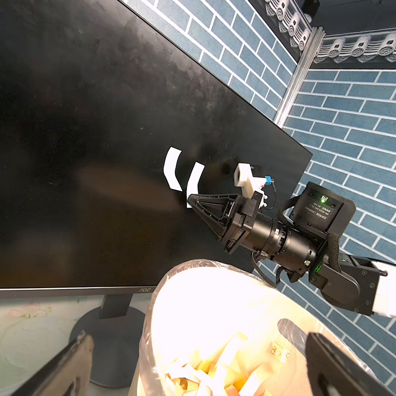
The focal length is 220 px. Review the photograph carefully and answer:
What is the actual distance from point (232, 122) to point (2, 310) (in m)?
0.572

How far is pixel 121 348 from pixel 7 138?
0.420m

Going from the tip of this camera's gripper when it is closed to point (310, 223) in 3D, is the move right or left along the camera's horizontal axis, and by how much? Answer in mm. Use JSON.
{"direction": "right", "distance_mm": 146}

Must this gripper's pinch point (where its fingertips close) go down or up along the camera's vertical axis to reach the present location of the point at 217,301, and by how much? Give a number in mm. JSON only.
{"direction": "down", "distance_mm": 86}

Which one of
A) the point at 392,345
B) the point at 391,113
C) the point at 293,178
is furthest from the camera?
the point at 391,113

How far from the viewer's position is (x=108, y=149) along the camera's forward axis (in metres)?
0.287

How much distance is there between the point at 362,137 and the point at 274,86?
0.325 metres

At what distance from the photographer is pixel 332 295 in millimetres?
265

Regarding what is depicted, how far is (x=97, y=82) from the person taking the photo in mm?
256

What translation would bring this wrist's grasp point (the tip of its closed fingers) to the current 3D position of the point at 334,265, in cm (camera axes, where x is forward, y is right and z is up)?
(17.8, 16.9, -2.4)

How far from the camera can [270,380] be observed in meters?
0.326

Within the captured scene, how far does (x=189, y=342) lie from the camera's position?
0.324 meters

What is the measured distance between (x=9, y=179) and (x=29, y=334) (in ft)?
1.146

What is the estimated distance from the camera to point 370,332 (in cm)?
58.2

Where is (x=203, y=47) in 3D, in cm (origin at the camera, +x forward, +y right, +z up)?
(60.9, 1.4, 37.1)

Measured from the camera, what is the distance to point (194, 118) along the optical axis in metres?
0.332

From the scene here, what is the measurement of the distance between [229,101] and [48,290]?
376 mm

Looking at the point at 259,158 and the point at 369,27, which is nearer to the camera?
the point at 259,158

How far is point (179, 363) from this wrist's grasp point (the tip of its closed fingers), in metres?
0.301

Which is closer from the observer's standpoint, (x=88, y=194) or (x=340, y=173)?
(x=88, y=194)

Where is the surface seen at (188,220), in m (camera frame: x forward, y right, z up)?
(0.398, -0.018, -0.041)

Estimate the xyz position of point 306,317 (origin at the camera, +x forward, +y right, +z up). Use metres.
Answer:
(0.312, 0.159, -0.163)

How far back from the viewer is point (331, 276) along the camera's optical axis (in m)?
0.264

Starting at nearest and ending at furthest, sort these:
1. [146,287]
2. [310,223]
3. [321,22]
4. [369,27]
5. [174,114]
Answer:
[310,223] < [174,114] < [146,287] < [369,27] < [321,22]

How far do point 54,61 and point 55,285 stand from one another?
270 mm

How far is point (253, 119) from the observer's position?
384 mm
